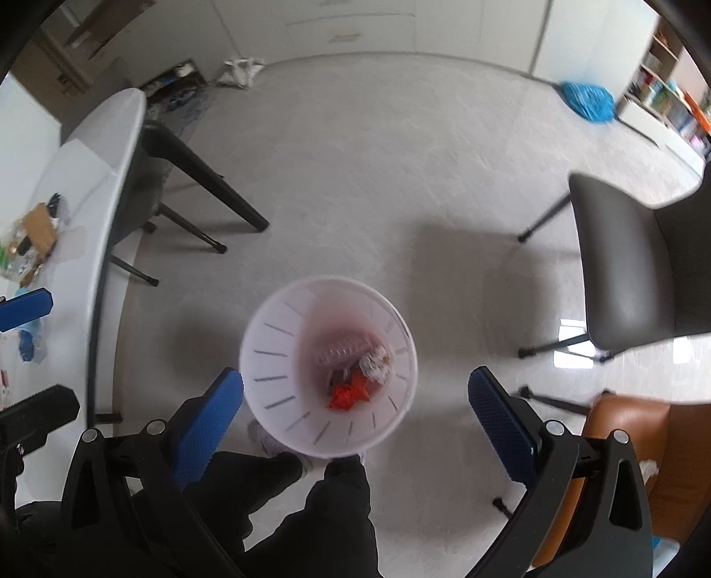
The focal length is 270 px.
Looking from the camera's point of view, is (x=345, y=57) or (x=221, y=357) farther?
(x=345, y=57)

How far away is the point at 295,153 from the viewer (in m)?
1.098

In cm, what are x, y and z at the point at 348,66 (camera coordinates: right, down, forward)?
(-3.9, -134.5, 125.7)

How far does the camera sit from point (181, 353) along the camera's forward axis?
92.9 cm

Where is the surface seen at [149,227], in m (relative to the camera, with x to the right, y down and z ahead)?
(-1.060, -0.321, 1.101)

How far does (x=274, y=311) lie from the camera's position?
0.395 m

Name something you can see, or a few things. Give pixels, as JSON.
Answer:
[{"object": "blue bag", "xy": [587, 100]}, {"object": "grey chair", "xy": [632, 267]}, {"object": "white table", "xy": [102, 147]}, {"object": "brown chair", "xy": [682, 467]}]

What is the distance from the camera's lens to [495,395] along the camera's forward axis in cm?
8.4

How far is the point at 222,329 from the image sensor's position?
929 millimetres

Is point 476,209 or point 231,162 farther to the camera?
point 231,162

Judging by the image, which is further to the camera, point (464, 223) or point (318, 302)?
point (464, 223)

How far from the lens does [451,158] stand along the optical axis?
3.260 ft

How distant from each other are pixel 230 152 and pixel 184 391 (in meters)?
1.147

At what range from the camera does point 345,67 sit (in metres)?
1.259

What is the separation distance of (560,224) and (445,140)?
60.6 centimetres

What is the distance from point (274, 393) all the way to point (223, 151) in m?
1.312

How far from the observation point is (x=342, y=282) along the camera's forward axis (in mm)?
378

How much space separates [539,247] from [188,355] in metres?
1.419
